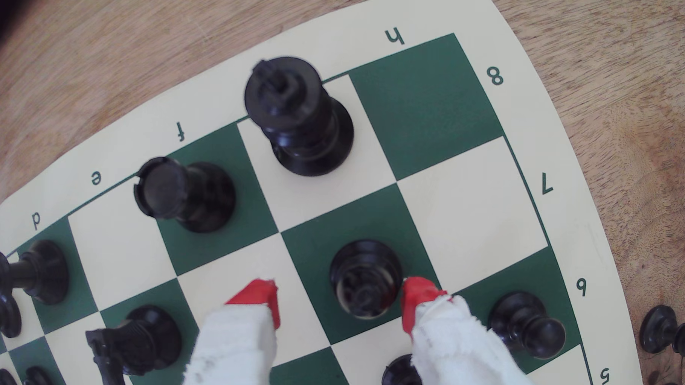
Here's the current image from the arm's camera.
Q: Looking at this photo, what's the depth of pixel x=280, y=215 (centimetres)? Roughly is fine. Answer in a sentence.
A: Pixel x=280, y=215 has a depth from the camera of 13 centimetres.
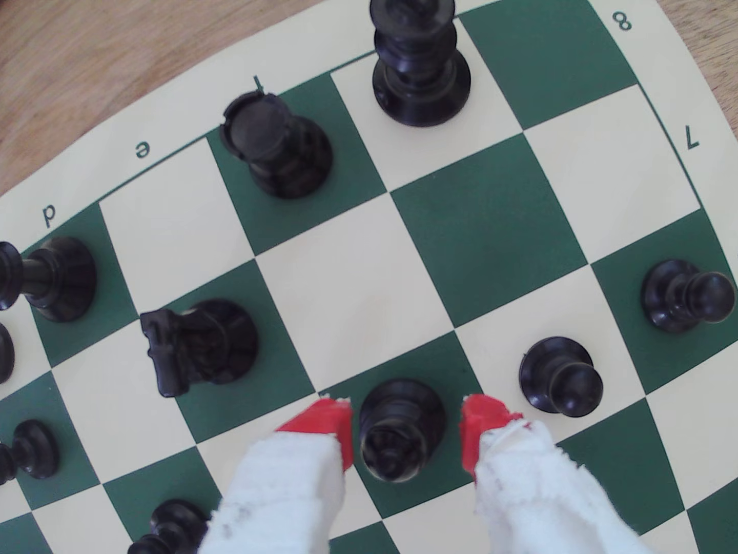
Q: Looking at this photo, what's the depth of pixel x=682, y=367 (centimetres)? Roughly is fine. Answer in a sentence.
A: Pixel x=682, y=367 has a depth from the camera of 14 centimetres.
